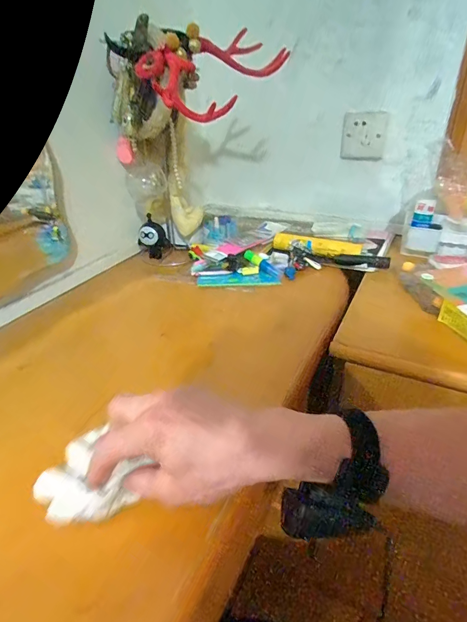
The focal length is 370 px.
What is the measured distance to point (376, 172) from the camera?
821mm

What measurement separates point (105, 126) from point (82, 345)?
0.428 m

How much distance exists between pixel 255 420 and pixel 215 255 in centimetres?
49.3

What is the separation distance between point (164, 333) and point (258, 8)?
80.4 centimetres

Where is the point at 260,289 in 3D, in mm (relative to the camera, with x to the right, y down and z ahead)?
(48, -38, 652)

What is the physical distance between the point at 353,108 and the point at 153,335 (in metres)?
0.757

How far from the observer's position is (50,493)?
297mm

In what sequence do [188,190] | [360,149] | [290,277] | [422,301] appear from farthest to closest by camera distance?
1. [188,190]
2. [360,149]
3. [290,277]
4. [422,301]

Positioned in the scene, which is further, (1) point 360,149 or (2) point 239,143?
(2) point 239,143

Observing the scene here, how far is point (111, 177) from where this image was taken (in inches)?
29.79

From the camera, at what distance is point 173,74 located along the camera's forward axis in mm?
525

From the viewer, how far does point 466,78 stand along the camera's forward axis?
64.1 cm

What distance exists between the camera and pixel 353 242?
2.475 ft

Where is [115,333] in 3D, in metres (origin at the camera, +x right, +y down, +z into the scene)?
(-0.178, 0.034, 0.558)

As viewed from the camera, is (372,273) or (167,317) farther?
(372,273)

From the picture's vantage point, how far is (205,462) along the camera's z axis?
0.253m

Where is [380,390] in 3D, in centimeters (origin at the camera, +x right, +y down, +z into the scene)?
(20.4, 11.1, 51.3)

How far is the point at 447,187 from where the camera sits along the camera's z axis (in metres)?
0.655

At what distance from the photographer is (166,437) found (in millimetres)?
254

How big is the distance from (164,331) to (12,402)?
0.228 m

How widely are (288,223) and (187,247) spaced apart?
0.310m

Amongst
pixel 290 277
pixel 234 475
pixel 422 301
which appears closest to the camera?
pixel 234 475
